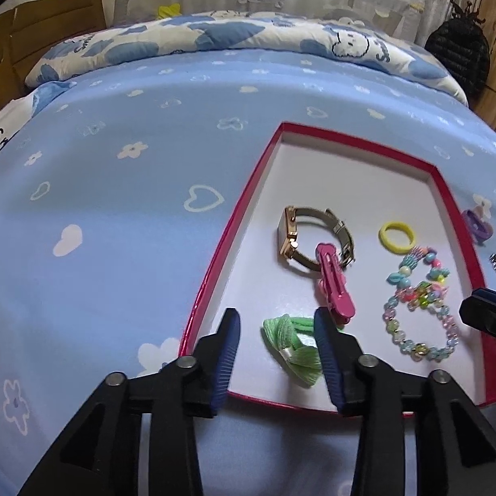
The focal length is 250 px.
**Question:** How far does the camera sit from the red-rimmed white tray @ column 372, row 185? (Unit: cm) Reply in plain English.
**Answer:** Along the camera's viewing axis, the red-rimmed white tray @ column 372, row 185 is 25.6 centimeters out.

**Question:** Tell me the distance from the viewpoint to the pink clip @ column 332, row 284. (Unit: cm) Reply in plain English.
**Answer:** From where the picture was taken, the pink clip @ column 332, row 284 is about 16.2 centimeters away.

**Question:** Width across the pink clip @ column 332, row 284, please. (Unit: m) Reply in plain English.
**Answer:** Measured across, the pink clip @ column 332, row 284 comes to 0.018 meters.

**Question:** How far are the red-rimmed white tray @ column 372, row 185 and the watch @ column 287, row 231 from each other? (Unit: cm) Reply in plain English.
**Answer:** The straight-line distance between the red-rimmed white tray @ column 372, row 185 and the watch @ column 287, row 231 is 14.1 centimeters.

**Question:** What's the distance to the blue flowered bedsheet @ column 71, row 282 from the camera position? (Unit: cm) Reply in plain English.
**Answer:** Measured from the camera, the blue flowered bedsheet @ column 71, row 282 is 14.9 centimeters away.

